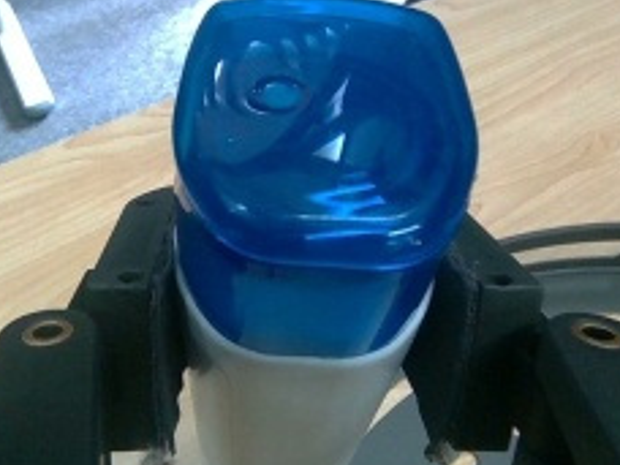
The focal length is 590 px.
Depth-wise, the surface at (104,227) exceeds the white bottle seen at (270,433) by 24.3 cm.
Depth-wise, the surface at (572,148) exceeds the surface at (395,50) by 31.2 cm.
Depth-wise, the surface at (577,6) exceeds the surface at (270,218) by 42.3 cm.
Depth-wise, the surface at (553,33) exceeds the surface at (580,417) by 40.3 cm.
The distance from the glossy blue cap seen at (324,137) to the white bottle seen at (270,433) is 4.9 cm.
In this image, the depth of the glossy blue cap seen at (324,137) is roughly 7.4 cm.
